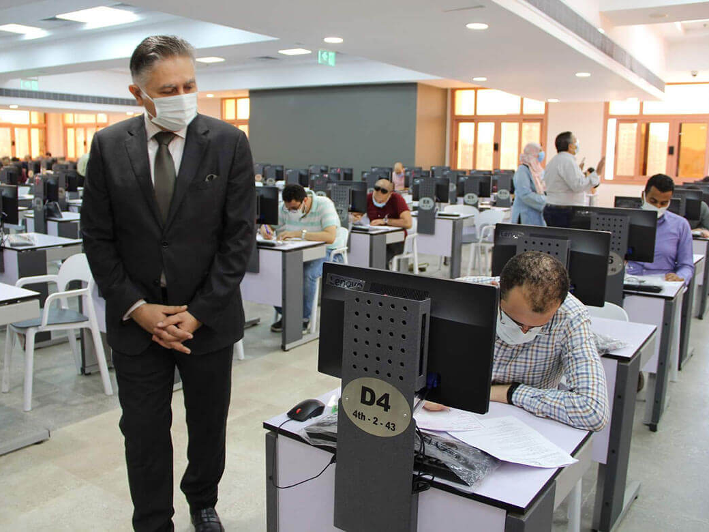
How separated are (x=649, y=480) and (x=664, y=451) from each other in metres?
0.38

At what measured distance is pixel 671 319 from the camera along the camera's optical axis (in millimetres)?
3454

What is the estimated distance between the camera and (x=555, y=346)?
1990 millimetres

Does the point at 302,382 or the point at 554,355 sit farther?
the point at 302,382

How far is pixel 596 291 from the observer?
8.73 ft

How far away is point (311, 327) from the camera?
17.0 feet

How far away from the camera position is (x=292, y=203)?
5.10 m

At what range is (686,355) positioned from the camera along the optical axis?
4.71 meters

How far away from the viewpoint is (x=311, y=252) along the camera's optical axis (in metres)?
4.90

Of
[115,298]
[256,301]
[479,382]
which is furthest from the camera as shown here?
[256,301]

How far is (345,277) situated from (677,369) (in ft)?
12.2

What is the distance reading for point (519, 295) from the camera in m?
1.79

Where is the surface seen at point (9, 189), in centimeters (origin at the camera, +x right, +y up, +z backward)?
(-275, 61, -505)

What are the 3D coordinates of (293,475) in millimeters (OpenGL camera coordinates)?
(-166, -569, -1731)

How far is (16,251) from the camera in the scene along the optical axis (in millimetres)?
4568

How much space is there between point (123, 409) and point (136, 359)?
0.18 meters

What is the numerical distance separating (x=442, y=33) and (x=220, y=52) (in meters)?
4.53

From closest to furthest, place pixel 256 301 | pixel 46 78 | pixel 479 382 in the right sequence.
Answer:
1. pixel 479 382
2. pixel 256 301
3. pixel 46 78

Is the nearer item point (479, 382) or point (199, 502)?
point (479, 382)

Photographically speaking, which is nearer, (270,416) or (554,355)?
(554,355)

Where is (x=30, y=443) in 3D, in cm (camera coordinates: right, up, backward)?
(-161, -88, -313)

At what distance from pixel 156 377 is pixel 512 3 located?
4567mm

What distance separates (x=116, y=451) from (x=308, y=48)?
19.2 ft
